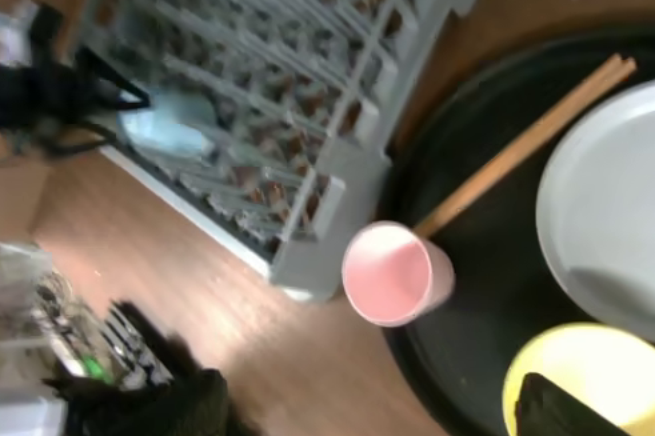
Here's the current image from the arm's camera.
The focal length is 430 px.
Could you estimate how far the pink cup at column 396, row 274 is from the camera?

0.369m

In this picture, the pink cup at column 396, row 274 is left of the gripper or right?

Right

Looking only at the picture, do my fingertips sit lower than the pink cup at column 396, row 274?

Yes

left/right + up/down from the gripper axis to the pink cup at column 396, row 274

0.022m to the right, 0.113m down

